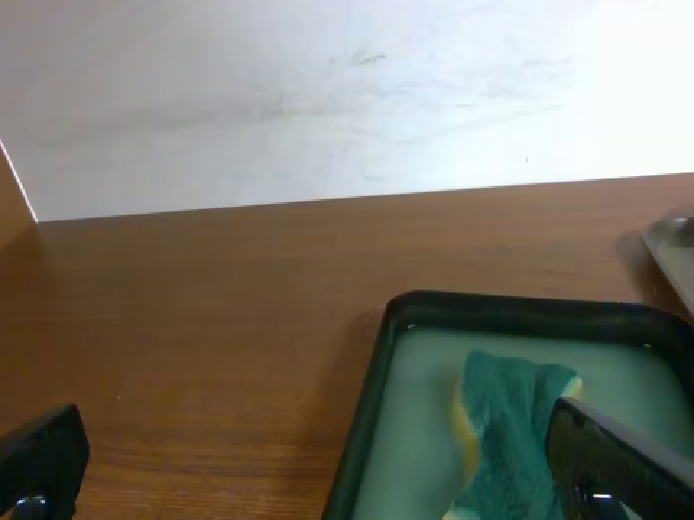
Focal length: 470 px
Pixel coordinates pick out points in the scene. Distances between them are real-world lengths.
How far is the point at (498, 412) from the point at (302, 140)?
43 centimeters

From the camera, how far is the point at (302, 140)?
60 centimeters

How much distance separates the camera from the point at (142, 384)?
35 centimeters

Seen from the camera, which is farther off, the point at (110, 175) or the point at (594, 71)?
The point at (110, 175)

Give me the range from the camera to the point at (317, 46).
54 centimeters

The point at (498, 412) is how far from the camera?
27 centimeters

